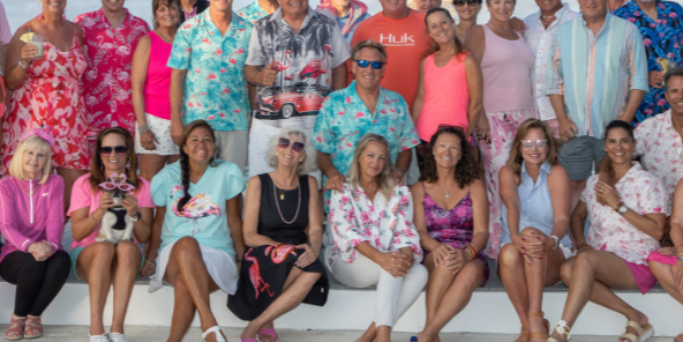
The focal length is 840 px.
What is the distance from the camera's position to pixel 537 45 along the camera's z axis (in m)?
5.02

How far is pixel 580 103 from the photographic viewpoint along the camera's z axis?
4.83m

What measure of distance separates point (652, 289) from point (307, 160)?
193cm

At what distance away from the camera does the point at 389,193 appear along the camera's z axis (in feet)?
14.2

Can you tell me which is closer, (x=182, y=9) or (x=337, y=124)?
(x=337, y=124)

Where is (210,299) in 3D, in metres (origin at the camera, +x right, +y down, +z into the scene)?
(-0.71, 0.70, 4.69)

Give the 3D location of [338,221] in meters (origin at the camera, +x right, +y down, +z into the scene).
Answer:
(-0.01, 0.26, 4.39)

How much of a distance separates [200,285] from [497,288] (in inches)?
60.6

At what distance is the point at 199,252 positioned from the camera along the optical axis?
422cm

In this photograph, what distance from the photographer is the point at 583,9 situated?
15.7ft

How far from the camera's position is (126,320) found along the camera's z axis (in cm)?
475

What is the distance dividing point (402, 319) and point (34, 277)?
1890 mm

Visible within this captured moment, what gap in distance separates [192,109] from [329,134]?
864 mm

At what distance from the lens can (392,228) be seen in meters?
4.33

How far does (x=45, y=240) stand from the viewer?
4539mm

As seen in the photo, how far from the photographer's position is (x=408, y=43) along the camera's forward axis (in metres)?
4.99

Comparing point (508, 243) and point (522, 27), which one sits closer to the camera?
point (508, 243)

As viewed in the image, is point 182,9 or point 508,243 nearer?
point 508,243

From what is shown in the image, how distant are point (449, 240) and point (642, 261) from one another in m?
0.99

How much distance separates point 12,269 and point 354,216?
1.77 m

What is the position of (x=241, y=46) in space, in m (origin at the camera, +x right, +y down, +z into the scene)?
(-0.58, -0.72, 4.91)
